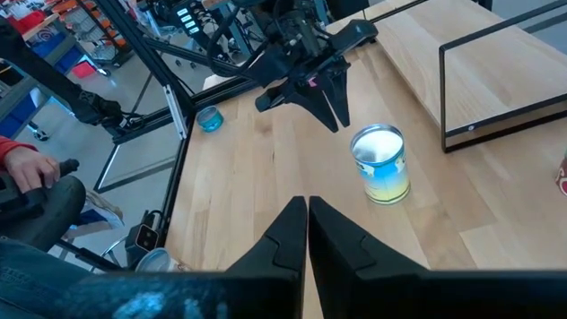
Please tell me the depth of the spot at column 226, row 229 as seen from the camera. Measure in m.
0.511 m
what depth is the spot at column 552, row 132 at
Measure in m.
0.394 m
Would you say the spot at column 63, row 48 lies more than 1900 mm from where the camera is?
Yes
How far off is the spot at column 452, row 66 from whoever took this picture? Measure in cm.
48.8 cm
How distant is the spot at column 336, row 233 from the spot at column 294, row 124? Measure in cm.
55.7 cm
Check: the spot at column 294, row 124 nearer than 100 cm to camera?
Yes
